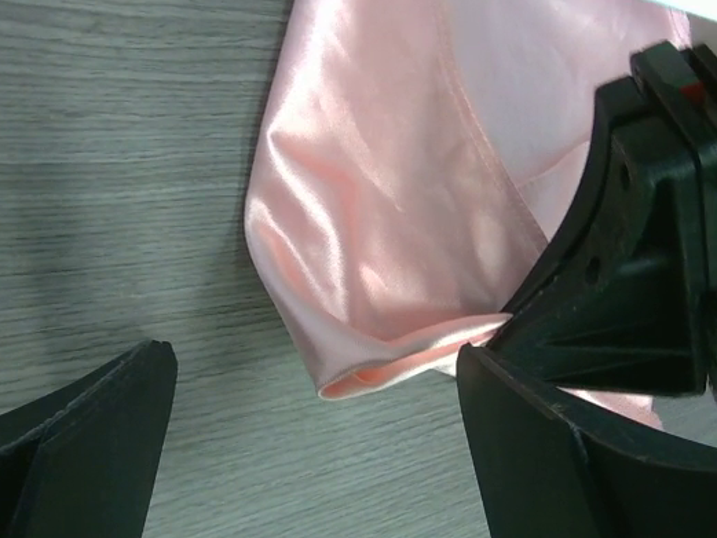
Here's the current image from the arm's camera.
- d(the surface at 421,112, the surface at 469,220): 4.9 cm
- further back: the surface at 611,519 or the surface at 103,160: the surface at 103,160
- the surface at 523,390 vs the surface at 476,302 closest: the surface at 523,390
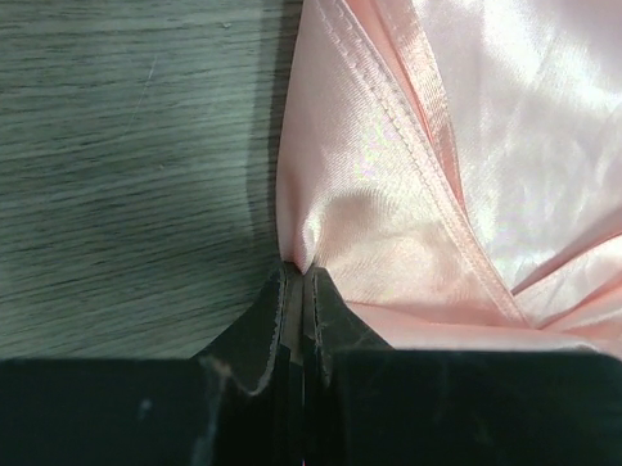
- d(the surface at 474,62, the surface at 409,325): 9.1 cm
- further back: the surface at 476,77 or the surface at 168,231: the surface at 476,77
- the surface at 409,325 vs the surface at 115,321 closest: the surface at 115,321
